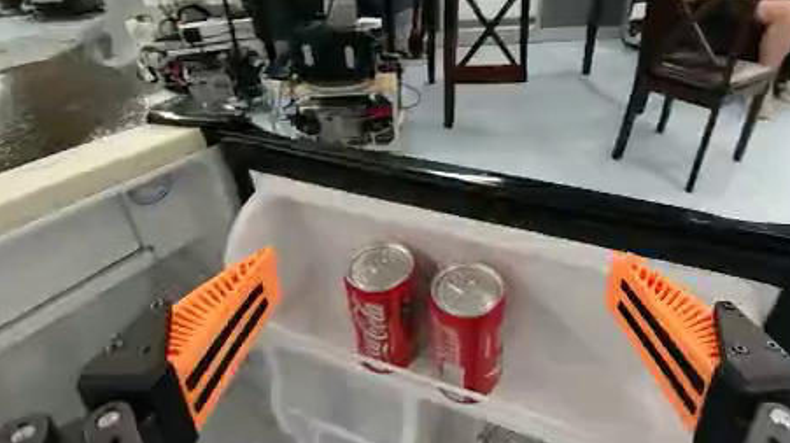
To fit around the red can at pixel (468, 291), the fingers should spread 5 centimetres.
The red can at pixel (468, 291) is at a depth of 30 centimetres.
The physical length of the red can at pixel (468, 291) comes to roughly 9 centimetres.
